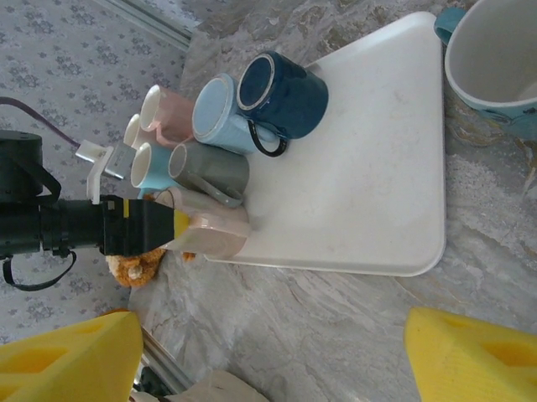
Q: Tell me whether the blue mug @ x=282, y=98 is left or right of the end effector.
A: right
Q: What is the forward (approach-axis) distance from the jaw tips to the blue mug @ x=282, y=98?
A: 323 millimetres
Q: Along the tool's up/down axis, how far is the blue mug @ x=282, y=98 from the gripper's pointing line?
A: 19 millimetres up
Q: From the fingertips, how far forward (along the gripper axis) is the white tray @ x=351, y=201?
A: 255 millimetres
Q: In this picture, the white tray is left of the gripper or right?
A: right
